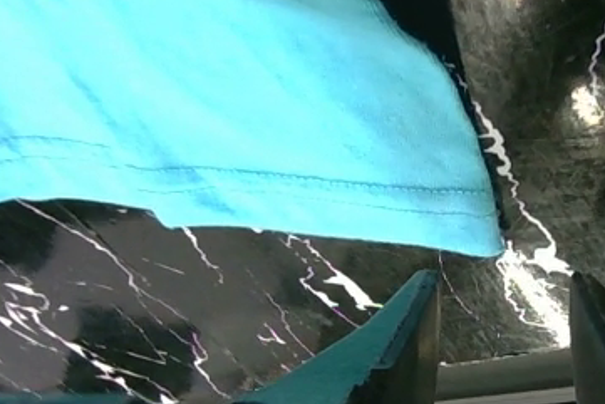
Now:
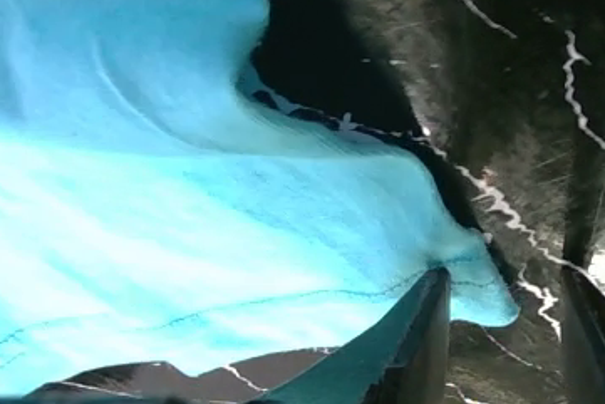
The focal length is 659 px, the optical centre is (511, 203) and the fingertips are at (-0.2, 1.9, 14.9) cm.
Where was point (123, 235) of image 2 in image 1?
[151, 66]
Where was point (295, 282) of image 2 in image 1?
[295, 162]
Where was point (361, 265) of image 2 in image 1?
[363, 160]
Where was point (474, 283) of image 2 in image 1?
[470, 214]
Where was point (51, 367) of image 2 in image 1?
[30, 183]
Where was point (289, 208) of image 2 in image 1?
[315, 85]
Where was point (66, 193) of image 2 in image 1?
[113, 10]
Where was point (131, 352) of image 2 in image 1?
[112, 191]
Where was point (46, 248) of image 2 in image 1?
[70, 60]
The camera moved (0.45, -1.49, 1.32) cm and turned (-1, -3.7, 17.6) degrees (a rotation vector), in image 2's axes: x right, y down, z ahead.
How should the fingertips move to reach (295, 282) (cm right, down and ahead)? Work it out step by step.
Match in image 1: (295, 162)
Lens distortion: small
Without the rotation = (295, 162) rotated by (1, 3.7, -17.6) degrees = (337, 211)
Shift in y = 211 − 282 = -71 px
Pixels from centre = 211 − 203 = 8 px
Depth = (focal length × move down − pixels from centre × move ahead) ÷ shift = (659 × (-1.49) − 8 × 1.32) ÷ (-71) = (-981.91 − 10.56) ÷ (-71) = -992.47 ÷ (-71) = 14.0 cm
Right of the camera = (x − centre x) × depth ÷ focal length = (295 − 511) × 14.0 ÷ 659 = -4.6 cm
Down from the camera = (y − centre y) × depth ÷ focal length = (282 − 203) × 14.0 ÷ 659 = 1.7 cm
Offset = (right, down, depth) − fingertips = (-4.6, 1.7, 14.0) − (-0.2, 1.9, 14.9) = (-4.4, -0.2, -0.9) cm
Would the fingertips close on that exact spot? maybe
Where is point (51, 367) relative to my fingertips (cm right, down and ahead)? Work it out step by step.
Match in image 1: (30, 183)
Lens distortion: small
Without the rotation = (30, 183) rotated by (1, 3.7, -17.6) degrees = (106, 306)
Shift in y = 306 − 367 = -61 px
Pixels from centre = 306 − 203 = 103 px
Depth = (focal length × move down − pixels from centre × move ahead) ÷ shift = (659 × (-1.49) − 103 × 1.32) ÷ (-61) = (-981.91 − 135.96) ÷ (-61) = -1117.87 ÷ (-61) = 18.3 cm
Right of the camera ≈ -12.9 cm
Down from the camera ≈ 4.7 cm
Offset = (right, down, depth) − fingertips = (-12.9, 4.7, 18.3) − (-0.2, 1.9, 14.9) = (-12.7, 2.8, 3.4) cm
Would the fingertips close on that exact spot? no
